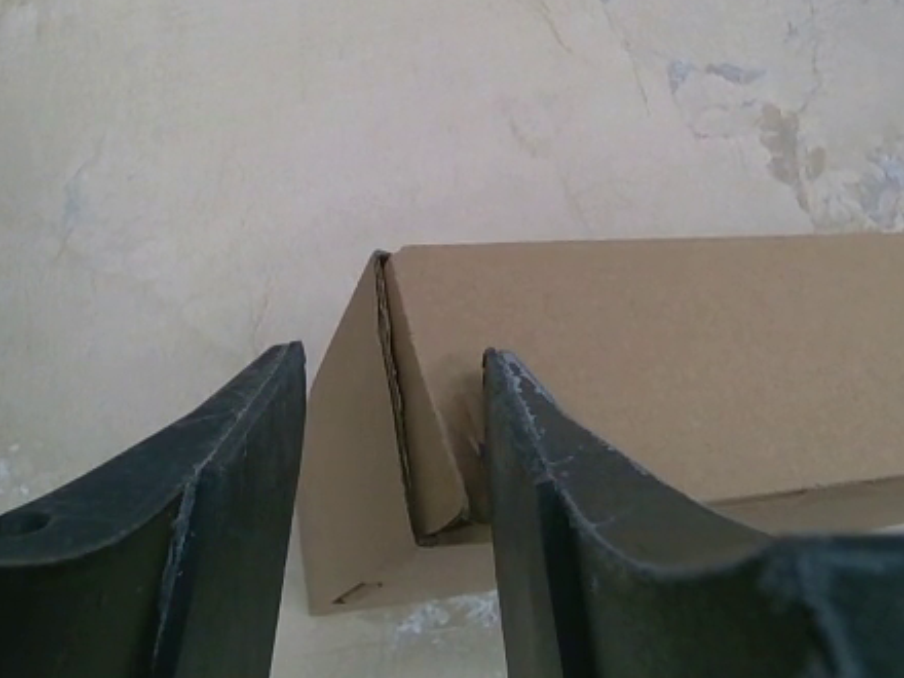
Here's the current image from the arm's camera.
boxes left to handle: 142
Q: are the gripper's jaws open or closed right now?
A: open, with a gap between them
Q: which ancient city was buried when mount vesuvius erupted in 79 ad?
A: pompeii (herculaneum was buried too)
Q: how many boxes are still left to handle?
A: there are 142 boxes left to handle.
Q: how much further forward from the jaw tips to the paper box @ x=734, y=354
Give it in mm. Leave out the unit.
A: 15
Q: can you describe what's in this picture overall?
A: two dark, scuffed gripper fingers come in from the bottom of the view, near the end of a plain brown cardboard box. the box sits against a pale, worn surface with stains and patchy marks, and it runs off the right side of the photo.
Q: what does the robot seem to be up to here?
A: it looks like the gripper is reaching for the end of a cardboard box, maybe to grab it or work on its flap.
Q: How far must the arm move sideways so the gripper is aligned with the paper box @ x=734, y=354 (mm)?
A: 73 to the right
